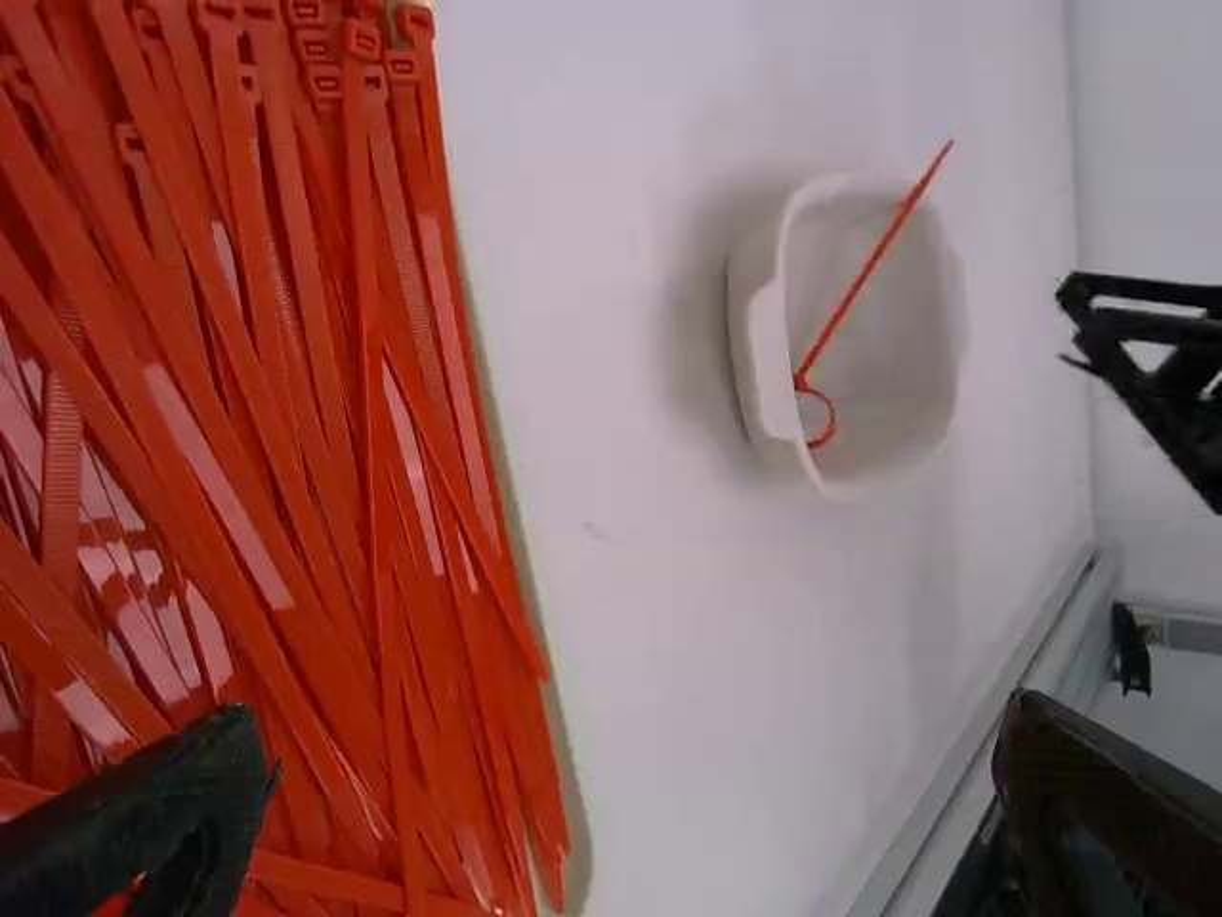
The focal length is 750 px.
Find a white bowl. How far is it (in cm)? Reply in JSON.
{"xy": [888, 367], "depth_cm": 44.4}
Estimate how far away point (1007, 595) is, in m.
0.654
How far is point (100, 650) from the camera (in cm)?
15.4
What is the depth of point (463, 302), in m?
0.220
